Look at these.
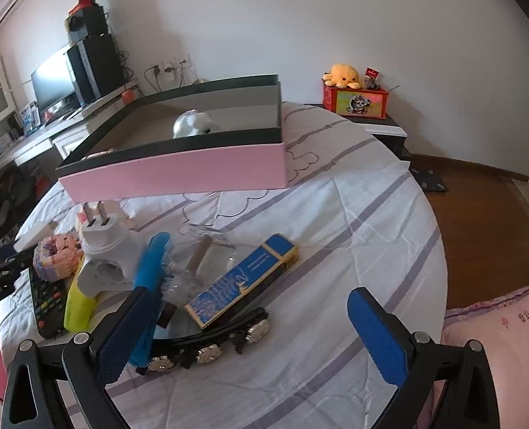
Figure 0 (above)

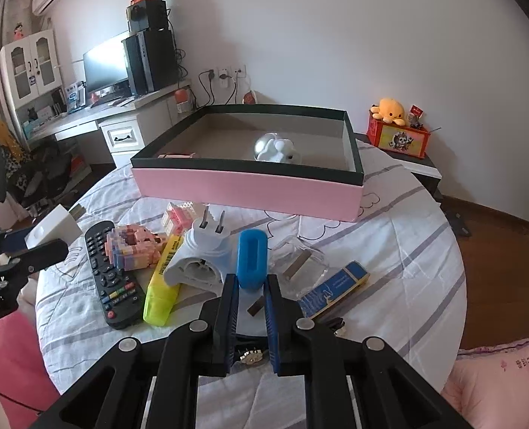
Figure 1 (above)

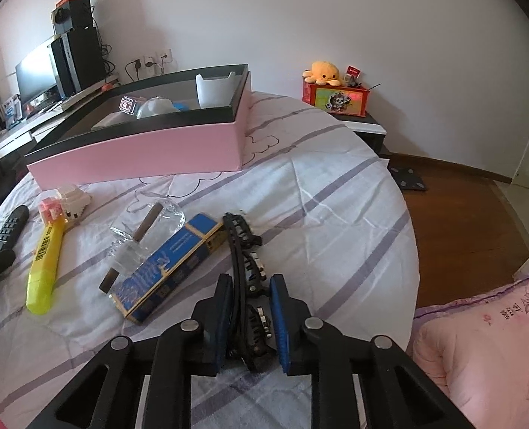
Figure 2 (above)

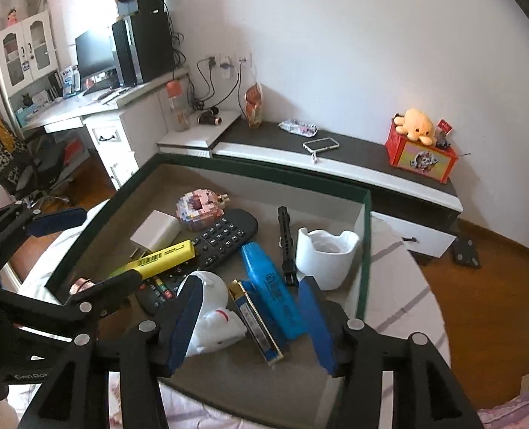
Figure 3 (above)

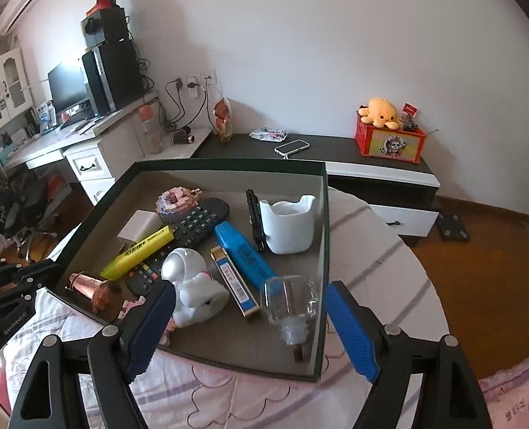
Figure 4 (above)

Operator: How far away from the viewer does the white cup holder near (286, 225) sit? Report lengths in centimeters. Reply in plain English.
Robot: Looking through the camera, the white cup holder near (286, 225) is about 21.4 cm away.
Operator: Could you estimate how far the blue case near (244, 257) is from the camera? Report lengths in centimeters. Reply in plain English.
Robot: The distance from the camera to the blue case near (244, 257) is 21.9 cm.
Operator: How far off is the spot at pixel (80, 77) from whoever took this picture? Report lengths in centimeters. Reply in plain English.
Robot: The range from the camera to the spot at pixel (80, 77) is 86.2 cm.
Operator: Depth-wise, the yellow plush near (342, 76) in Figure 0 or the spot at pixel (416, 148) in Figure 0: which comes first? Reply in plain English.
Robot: Between the yellow plush near (342, 76) in Figure 0 and the spot at pixel (416, 148) in Figure 0, the lens is nearest to the yellow plush near (342, 76) in Figure 0.
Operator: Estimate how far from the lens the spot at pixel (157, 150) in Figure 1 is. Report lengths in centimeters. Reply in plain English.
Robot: The distance between the lens and the spot at pixel (157, 150) in Figure 1 is 30.4 cm.
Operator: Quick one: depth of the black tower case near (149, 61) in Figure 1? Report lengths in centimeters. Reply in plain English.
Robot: The camera's distance to the black tower case near (149, 61) in Figure 1 comes out to 88.1 cm.
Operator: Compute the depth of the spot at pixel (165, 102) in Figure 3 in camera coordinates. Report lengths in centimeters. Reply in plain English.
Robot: The distance between the lens and the spot at pixel (165, 102) in Figure 3 is 95.2 cm.
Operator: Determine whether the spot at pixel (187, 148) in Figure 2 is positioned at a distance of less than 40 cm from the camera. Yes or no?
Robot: Yes.
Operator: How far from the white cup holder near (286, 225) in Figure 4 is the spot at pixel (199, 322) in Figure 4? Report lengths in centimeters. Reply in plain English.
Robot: A straight line from the spot at pixel (199, 322) in Figure 4 to the white cup holder near (286, 225) in Figure 4 would be 12.1 cm long.
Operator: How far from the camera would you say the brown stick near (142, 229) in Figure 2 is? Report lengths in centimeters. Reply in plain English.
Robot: Along the camera's viewing axis, the brown stick near (142, 229) in Figure 2 is 13.5 cm out.
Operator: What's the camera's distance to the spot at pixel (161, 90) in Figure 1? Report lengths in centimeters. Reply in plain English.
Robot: The depth of the spot at pixel (161, 90) in Figure 1 is 100.4 cm.
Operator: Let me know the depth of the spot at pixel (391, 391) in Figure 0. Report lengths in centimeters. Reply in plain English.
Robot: From the lens, the spot at pixel (391, 391) in Figure 0 is about 8.3 cm away.
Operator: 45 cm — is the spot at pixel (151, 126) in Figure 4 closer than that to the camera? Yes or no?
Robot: No.
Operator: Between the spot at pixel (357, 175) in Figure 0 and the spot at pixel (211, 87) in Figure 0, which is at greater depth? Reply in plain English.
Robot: Ranking the spot at pixel (357, 175) in Figure 0 and the spot at pixel (211, 87) in Figure 0 by depth, the farther comes out as the spot at pixel (211, 87) in Figure 0.
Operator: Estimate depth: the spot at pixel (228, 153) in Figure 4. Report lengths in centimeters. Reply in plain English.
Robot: The spot at pixel (228, 153) in Figure 4 appears at a camera distance of 105.8 cm.
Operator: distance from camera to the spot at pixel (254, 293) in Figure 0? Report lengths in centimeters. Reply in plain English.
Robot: The scene depth at the spot at pixel (254, 293) in Figure 0 is 13.2 cm.
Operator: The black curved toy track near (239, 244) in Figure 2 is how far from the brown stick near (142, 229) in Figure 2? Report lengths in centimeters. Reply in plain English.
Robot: The Euclidean distance from the brown stick near (142, 229) in Figure 2 to the black curved toy track near (239, 244) in Figure 2 measures 6.7 cm.
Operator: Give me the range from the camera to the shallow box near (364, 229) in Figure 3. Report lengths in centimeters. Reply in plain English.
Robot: The shallow box near (364, 229) in Figure 3 is at a depth of 21.1 cm.
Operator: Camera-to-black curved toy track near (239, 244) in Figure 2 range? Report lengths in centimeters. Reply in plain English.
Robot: The distance between the lens and the black curved toy track near (239, 244) in Figure 2 is 12.3 cm.
